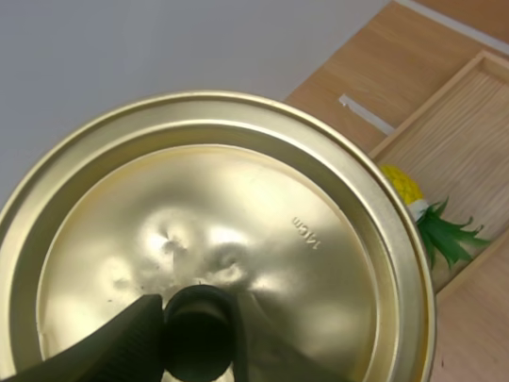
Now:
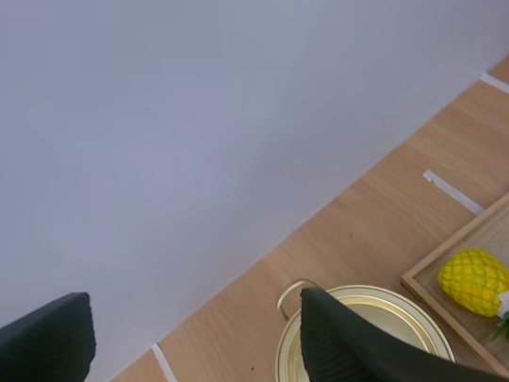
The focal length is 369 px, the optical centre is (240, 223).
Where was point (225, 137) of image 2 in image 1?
[103, 41]
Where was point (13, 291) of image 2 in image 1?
out of view
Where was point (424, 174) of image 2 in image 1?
[339, 99]
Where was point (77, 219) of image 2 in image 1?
out of view
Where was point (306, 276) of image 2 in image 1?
hidden
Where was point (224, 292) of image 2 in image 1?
hidden
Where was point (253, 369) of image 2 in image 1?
hidden
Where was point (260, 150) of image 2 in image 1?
[152, 63]
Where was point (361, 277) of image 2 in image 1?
hidden
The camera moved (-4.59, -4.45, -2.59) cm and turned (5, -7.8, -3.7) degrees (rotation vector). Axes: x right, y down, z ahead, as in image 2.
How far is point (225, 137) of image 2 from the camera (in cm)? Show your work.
Same point in image 1: (103, 41)
Lens distortion: small
Corrected for the turn = (103, 41) rotated by (-5, 7.8, 3.7) degrees = (172, 79)
Shift in y = 79 - 137 = -58 px
Pixels from centre = 79 - 223 = -144 px
Depth = (focal length · move down - pixels from centre · move ahead) / shift = (369 · (-4.45) - (-144) · (-2.59)) / (-58) = (-1642.05 - 372.96) / (-58) = -2015.01 / (-58) = 34.7 cm
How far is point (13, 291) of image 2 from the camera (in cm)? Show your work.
Same point in image 1: out of view, so can't triangulate
Depth ≈ 32.6 cm
